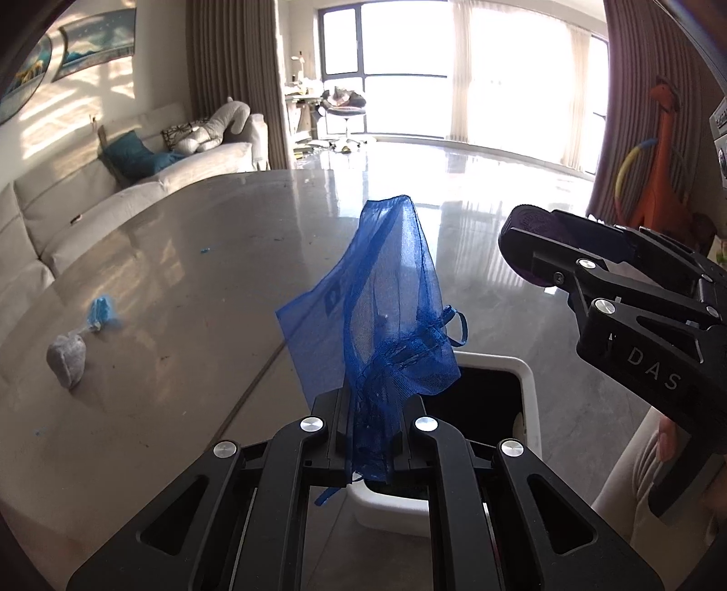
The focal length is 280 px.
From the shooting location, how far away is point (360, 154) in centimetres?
268.9

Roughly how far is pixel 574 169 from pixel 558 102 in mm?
909

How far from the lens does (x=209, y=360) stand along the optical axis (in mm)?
190

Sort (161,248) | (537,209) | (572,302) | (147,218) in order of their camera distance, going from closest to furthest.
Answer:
(572,302) < (537,209) < (161,248) < (147,218)

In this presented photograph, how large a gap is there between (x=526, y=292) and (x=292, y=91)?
9.937 ft

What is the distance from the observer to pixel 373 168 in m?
2.18

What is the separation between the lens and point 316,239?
1.067 ft

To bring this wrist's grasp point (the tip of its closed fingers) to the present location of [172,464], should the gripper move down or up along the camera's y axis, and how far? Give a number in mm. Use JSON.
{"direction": "down", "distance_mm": 67}

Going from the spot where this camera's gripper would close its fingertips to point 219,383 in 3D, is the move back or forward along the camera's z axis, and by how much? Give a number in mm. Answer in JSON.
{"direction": "forward", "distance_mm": 44}

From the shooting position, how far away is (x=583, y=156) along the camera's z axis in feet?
7.72

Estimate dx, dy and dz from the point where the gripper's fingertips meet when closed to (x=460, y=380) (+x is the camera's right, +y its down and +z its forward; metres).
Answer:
(0.130, 0.068, 0.222)

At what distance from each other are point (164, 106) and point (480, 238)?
2448mm

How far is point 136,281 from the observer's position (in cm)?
28.6

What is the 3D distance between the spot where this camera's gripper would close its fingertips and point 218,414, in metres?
0.11

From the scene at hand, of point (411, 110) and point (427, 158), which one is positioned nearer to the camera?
point (427, 158)

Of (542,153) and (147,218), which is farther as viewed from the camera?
(542,153)

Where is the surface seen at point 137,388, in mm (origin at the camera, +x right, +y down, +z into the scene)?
(-185, 68, 165)

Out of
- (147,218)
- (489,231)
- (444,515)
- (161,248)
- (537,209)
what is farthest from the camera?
(489,231)

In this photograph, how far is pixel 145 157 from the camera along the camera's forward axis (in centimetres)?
114.7

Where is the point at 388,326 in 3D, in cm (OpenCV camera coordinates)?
(0.9, 0.8, 10.1)

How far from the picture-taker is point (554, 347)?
26.81 inches

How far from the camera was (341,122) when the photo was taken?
3002 mm

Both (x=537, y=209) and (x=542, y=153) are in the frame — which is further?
(x=542, y=153)

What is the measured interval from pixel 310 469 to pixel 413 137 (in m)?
3.81

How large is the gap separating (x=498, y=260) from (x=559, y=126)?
9.845 feet

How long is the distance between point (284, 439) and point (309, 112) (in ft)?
12.50

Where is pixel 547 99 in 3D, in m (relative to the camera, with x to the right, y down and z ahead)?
(2.189, -2.453, 2.111)
